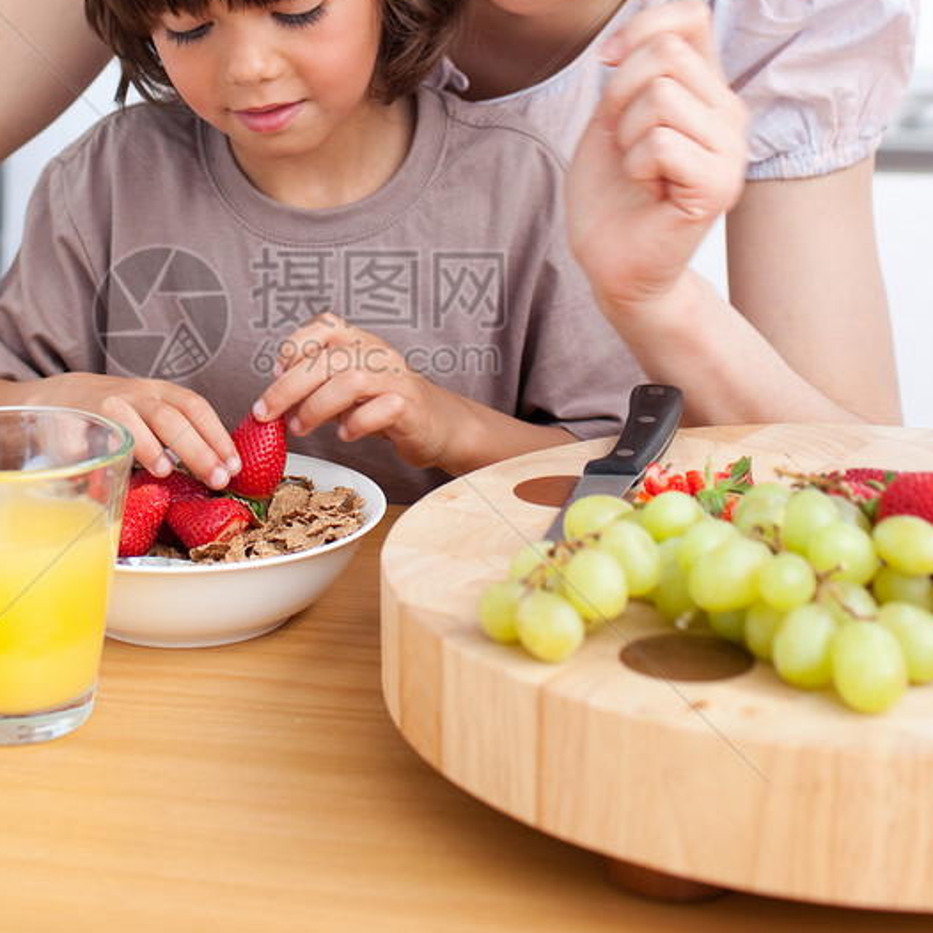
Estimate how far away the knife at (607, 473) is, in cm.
85.2
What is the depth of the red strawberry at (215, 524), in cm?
83.9
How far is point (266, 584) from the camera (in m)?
0.782
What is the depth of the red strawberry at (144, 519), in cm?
83.6
